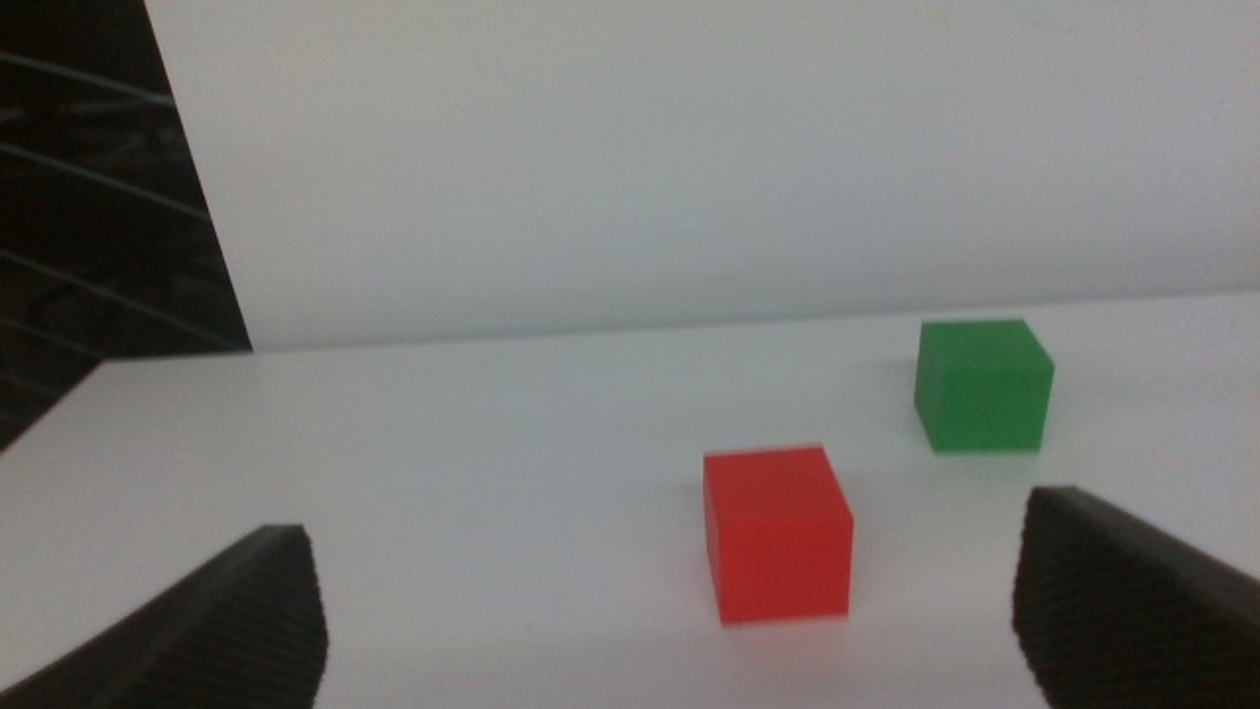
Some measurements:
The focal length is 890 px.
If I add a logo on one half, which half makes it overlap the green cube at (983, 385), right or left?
right

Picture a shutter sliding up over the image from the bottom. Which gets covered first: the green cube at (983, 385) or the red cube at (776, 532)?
the red cube

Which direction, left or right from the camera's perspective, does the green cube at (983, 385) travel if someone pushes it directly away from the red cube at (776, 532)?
right

